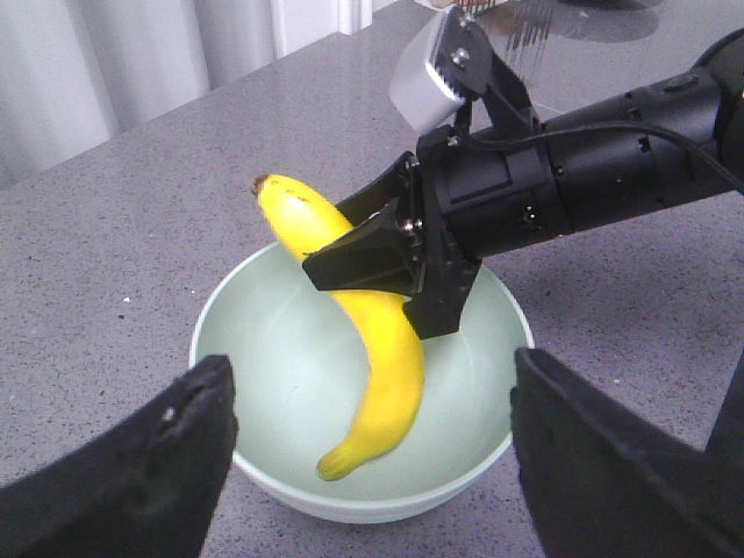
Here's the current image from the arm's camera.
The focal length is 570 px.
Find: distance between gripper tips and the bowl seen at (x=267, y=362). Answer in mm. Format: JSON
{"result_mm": 271}

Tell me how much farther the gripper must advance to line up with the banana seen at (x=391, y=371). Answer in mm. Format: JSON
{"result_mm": 174}

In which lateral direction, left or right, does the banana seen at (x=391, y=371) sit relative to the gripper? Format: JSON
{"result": "right"}

